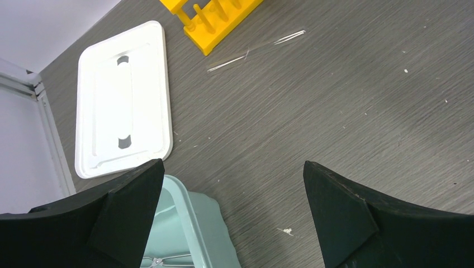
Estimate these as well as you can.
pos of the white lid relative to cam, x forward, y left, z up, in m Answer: [0.460, 0.216, 0.004]
